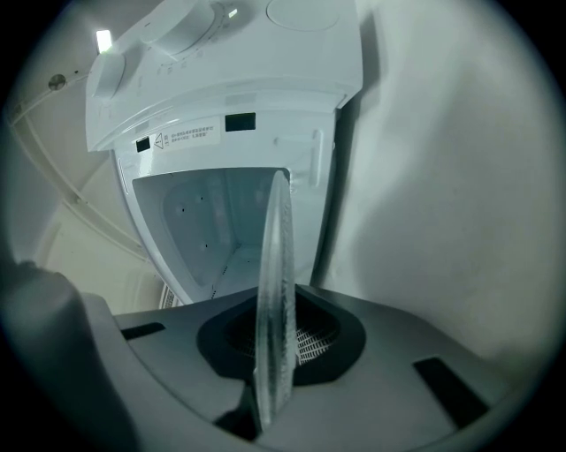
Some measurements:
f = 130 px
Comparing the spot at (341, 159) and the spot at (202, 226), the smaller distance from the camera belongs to the spot at (341, 159).
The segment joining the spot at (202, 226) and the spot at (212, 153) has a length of 248 mm.
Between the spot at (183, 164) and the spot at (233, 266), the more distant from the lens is the spot at (233, 266).
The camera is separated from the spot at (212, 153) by 83 mm.
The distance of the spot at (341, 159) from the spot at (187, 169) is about 129 mm.
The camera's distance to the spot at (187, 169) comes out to 88 mm.
